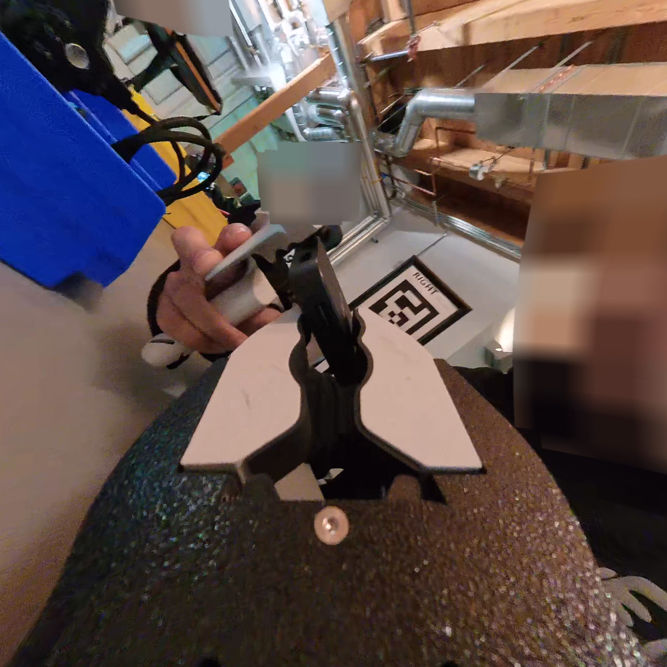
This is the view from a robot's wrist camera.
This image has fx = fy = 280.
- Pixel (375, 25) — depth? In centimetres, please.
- 317.4 centimetres
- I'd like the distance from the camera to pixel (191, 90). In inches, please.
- 86.9 inches
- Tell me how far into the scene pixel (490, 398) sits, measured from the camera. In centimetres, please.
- 36.5 centimetres
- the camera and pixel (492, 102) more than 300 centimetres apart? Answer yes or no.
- no
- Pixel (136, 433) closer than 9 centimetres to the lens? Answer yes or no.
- no
